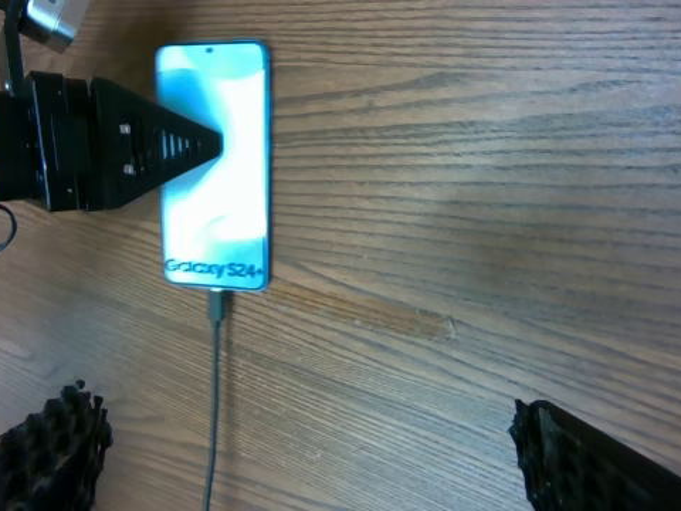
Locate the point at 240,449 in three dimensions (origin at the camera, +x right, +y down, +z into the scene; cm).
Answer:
(-7.7, 15.0, 35.2)

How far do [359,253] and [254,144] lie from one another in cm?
9.7

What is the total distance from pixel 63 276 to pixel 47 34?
0.808 ft

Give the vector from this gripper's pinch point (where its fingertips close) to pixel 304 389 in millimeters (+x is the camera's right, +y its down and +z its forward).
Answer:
(-20, 58, 222)

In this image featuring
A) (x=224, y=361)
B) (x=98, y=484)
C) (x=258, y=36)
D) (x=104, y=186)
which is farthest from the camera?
(x=98, y=484)

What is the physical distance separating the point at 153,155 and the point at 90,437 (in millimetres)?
205

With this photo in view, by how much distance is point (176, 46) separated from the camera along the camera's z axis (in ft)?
0.935

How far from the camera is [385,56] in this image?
256 mm

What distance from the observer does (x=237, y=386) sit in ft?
1.120

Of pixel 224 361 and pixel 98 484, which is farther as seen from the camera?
pixel 98 484

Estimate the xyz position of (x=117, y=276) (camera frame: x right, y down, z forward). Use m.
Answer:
(-0.188, 0.017, 0.378)

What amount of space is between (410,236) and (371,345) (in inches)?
2.92

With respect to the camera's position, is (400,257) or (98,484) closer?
(400,257)

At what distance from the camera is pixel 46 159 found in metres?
0.218

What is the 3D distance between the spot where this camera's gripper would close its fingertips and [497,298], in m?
0.182

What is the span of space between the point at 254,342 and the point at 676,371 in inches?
9.62

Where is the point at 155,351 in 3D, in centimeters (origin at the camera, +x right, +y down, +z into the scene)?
(-15.3, 7.9, 37.3)

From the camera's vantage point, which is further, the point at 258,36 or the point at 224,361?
the point at 224,361

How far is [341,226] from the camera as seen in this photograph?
0.932 ft

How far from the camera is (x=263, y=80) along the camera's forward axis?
0.282 m

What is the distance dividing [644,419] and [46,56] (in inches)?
19.22

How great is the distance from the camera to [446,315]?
10.49 inches

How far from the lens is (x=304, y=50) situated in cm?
27.5

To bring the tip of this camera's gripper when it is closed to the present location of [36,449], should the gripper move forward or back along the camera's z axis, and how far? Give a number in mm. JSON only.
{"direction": "back", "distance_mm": 26}

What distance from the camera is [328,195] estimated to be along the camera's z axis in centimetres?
28.4

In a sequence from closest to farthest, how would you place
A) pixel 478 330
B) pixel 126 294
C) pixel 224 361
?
pixel 478 330 → pixel 224 361 → pixel 126 294

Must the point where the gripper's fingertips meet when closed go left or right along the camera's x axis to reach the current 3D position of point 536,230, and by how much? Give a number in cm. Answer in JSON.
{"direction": "right", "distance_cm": 10.5}
